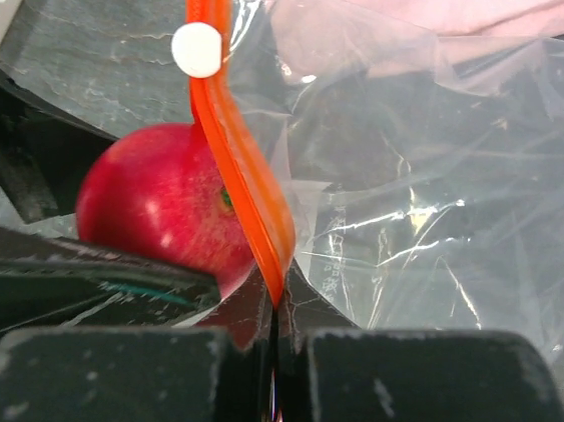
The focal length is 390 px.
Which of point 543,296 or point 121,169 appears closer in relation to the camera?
point 121,169

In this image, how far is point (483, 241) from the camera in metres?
0.288

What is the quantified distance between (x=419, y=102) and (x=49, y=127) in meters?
0.243

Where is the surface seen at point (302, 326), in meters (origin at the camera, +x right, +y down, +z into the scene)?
(0.004, 0.023, 0.079)

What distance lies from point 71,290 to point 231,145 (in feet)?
0.199

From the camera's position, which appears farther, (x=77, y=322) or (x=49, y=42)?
(x=49, y=42)

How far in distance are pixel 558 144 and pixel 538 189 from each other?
0.113ft

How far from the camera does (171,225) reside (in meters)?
0.133

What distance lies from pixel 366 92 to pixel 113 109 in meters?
0.214

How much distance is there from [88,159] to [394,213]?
0.699ft

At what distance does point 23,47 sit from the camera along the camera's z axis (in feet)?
1.150

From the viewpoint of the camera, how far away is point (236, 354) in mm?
42

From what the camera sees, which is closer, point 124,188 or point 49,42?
point 124,188

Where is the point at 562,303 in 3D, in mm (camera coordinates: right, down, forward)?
(203, 67, 280)

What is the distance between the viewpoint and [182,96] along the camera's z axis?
32.5 centimetres

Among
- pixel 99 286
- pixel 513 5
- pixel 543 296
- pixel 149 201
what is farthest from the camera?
pixel 543 296

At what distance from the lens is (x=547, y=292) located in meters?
0.281

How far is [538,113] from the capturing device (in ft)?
0.912

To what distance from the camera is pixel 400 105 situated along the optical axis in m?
0.295

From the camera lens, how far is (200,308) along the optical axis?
0.464ft

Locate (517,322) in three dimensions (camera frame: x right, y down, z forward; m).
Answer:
(0.172, 0.082, 0.283)

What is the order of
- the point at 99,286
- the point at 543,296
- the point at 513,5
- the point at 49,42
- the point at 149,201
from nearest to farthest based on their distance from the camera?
the point at 99,286 < the point at 149,201 < the point at 513,5 < the point at 543,296 < the point at 49,42
